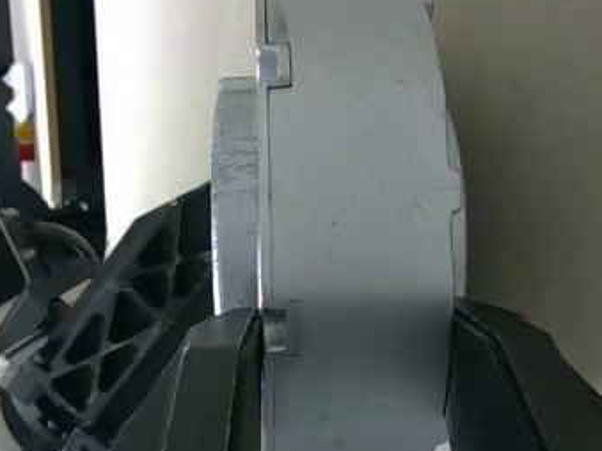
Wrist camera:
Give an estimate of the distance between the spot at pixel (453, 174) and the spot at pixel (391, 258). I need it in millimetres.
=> 14 mm.
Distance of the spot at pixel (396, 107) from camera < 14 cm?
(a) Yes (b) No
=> (a) Yes
